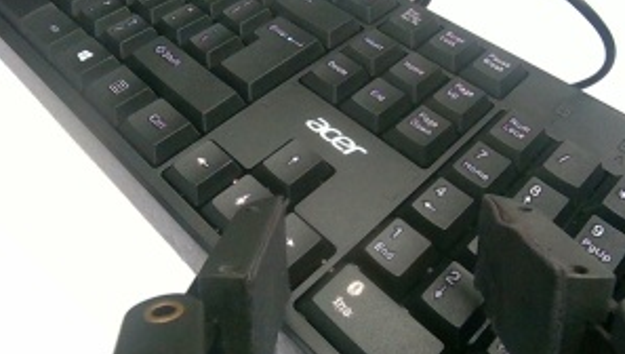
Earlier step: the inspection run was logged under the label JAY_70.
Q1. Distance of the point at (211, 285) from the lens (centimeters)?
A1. Depth: 7.0 cm.

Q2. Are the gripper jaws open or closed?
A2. The jaws are open, with a wide gap between them.

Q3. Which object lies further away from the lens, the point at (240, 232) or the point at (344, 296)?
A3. the point at (344, 296)

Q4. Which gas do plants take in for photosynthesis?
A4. Carbon dioxide

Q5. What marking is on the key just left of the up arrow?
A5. It has a white arrow printed on it.

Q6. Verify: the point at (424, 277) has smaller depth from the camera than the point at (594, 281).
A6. no

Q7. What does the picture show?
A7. A black Acer computer keyboard on a white surface, seen from above between the two dark jaws of a gripper.

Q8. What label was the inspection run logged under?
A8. It was logged under the label JAY_70.

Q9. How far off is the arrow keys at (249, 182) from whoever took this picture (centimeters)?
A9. I'd say 13.4 cm.

